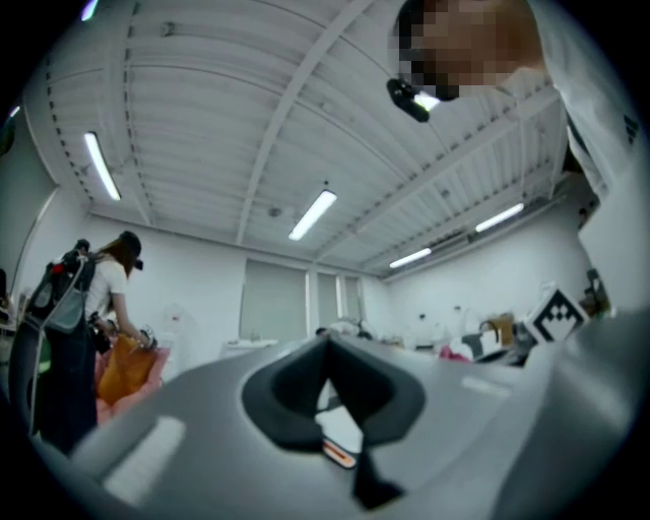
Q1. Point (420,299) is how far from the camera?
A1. 436 cm

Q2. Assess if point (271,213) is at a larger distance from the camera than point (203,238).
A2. no

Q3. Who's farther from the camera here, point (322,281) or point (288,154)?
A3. point (322,281)

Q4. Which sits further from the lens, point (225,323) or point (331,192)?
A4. point (225,323)

